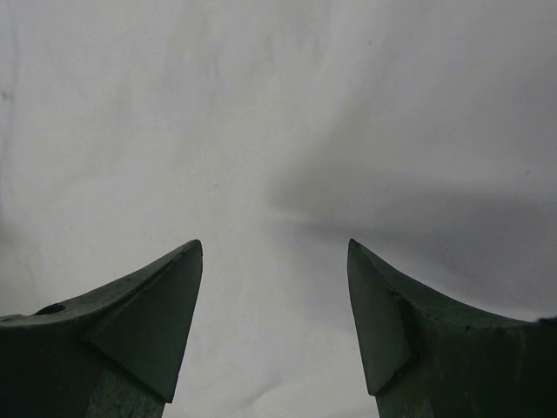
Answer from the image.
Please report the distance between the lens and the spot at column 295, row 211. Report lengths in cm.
18.1 centimetres.
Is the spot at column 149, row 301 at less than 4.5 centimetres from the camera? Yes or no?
No.
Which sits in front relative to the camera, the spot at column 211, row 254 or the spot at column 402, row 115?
The spot at column 402, row 115.
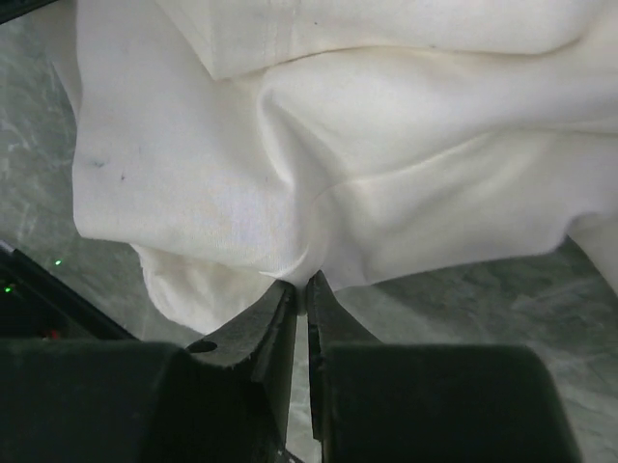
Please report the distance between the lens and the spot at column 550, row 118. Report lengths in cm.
9.4 centimetres.
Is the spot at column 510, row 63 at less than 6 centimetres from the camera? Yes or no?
No.
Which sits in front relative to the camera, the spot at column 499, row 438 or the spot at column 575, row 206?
The spot at column 499, row 438.
